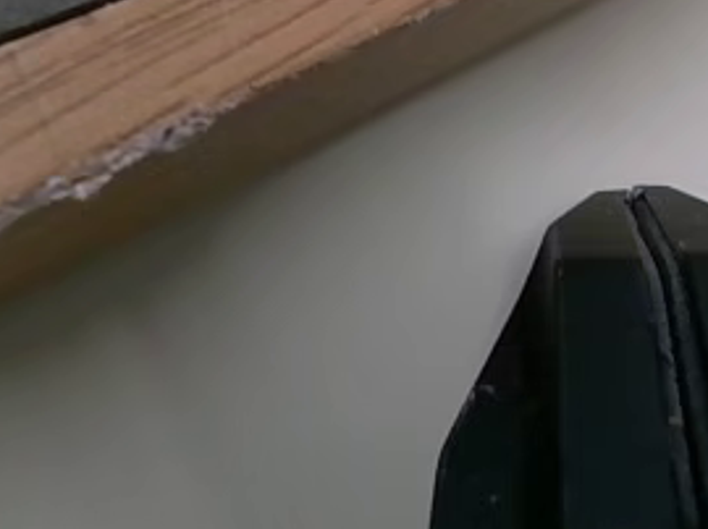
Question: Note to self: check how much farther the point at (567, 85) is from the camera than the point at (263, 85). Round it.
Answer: 1 inch

